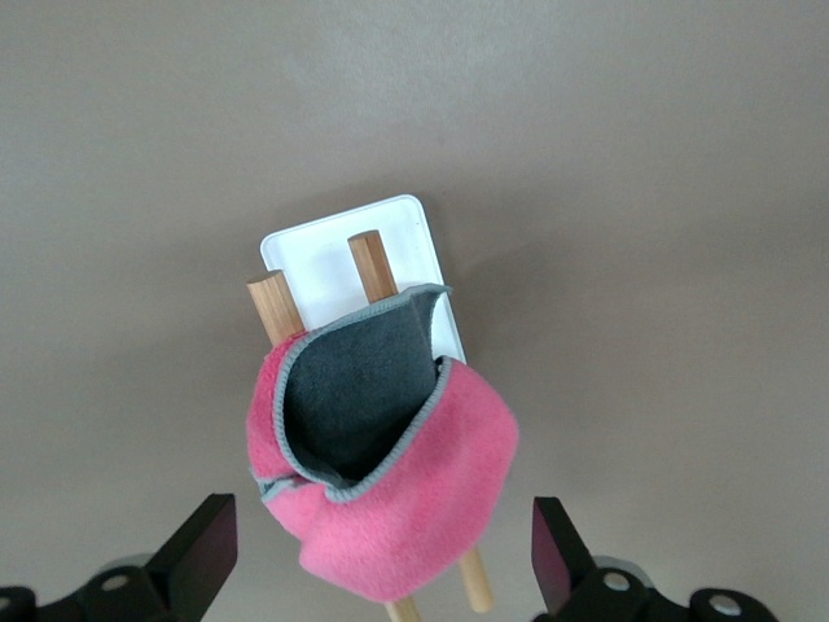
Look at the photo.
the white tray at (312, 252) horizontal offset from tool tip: Left 5.8 centimetres
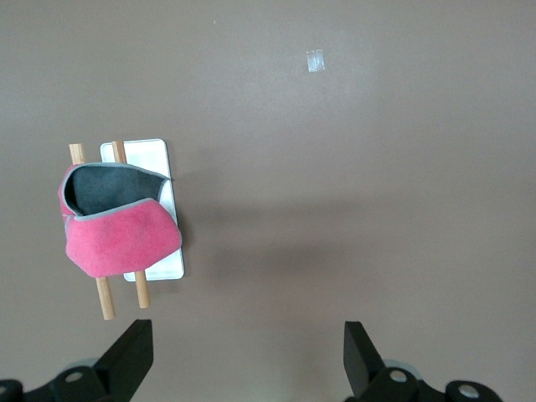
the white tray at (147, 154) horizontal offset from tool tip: Left 18.9 centimetres
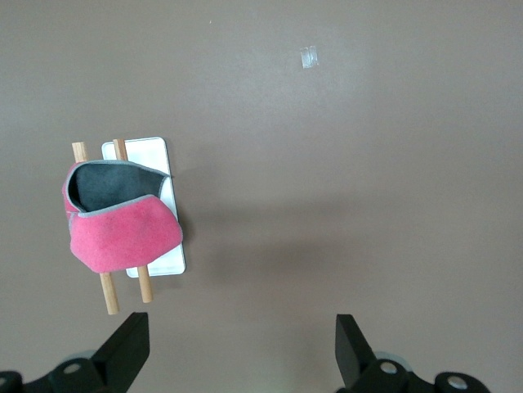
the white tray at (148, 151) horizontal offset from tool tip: Left 18.3 centimetres
